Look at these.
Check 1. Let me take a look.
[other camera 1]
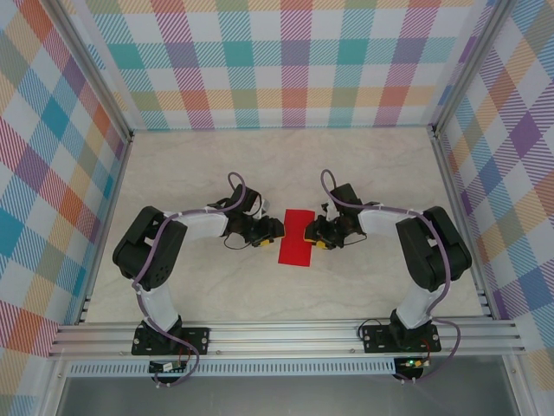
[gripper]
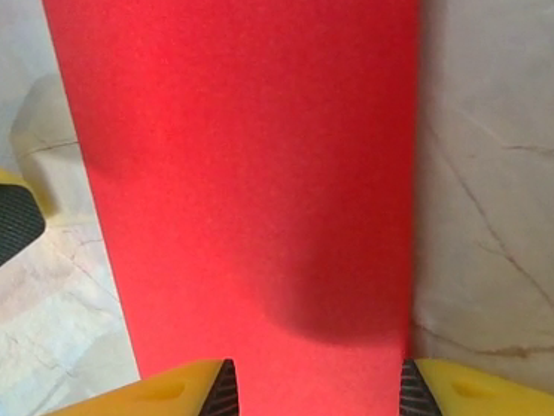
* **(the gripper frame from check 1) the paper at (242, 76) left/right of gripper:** Left.
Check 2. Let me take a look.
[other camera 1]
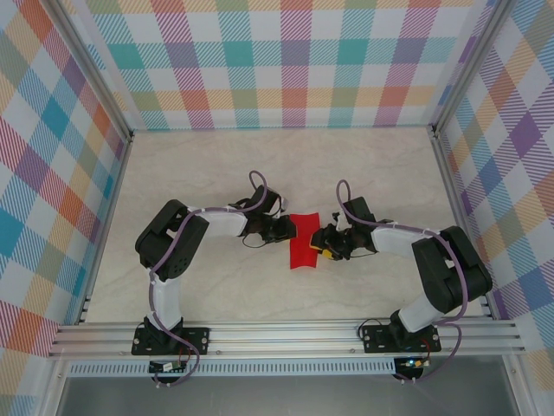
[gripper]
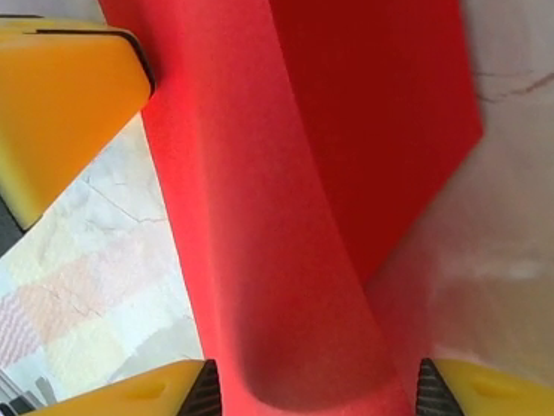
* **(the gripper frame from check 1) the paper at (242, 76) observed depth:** 9.3 centimeters.
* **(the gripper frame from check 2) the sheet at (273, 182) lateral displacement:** 0.7 centimeters to the left.
